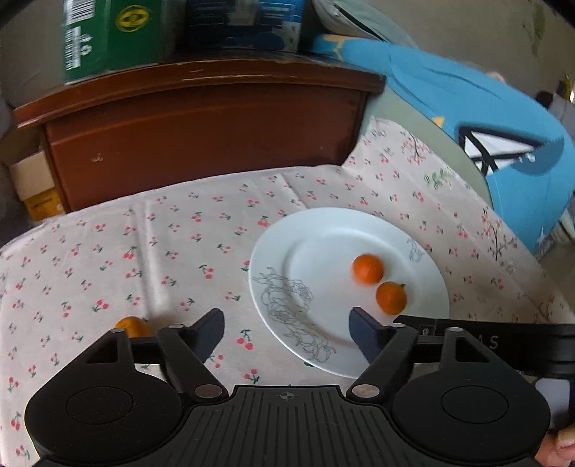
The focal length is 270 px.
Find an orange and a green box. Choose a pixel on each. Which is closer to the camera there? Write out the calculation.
Orange: at (390, 294), depth ≈ 22.6 cm
Green box: at (116, 47), depth ≈ 16.8 cm
Depths: 16.8 < 22.6
Answer: green box
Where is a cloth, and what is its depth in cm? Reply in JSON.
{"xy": [164, 255], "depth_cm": 25.2}
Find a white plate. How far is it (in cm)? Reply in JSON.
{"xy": [304, 291], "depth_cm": 24.3}
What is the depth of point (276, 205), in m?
0.332
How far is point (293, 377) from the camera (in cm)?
18.8
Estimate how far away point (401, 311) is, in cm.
22.7
